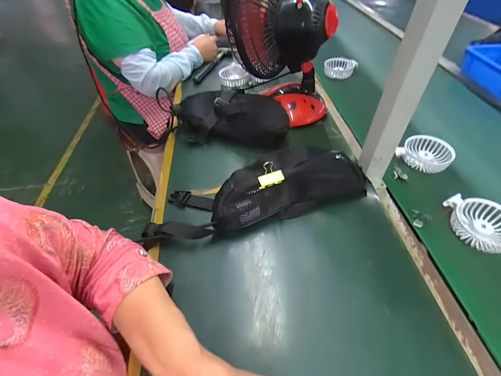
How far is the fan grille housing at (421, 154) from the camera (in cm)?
53.6
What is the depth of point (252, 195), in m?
0.420
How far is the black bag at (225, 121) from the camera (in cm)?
61.8
